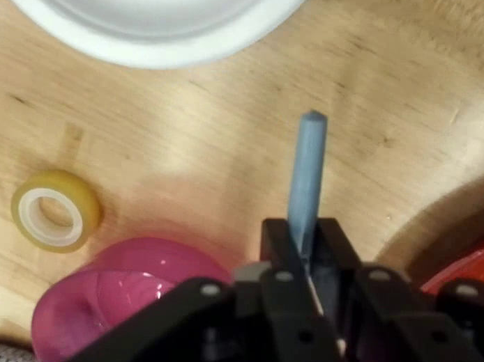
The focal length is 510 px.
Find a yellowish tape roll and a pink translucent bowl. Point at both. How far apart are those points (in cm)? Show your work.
Yellowish tape roll: at (81, 200), depth ~ 26.5 cm
Pink translucent bowl: at (162, 255), depth ~ 25.6 cm
Gap across the image ~ 5.1 cm
Depth gap = 26.5 - 25.6 = 0.9 cm
Total distance = sqrt(gap across the image**2 + depth gap**2) = sqrt(5.1**2 + 0.9**2) = 5.2 cm
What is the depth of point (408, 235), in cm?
24.2
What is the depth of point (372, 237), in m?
0.247
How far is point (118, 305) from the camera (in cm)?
30.6
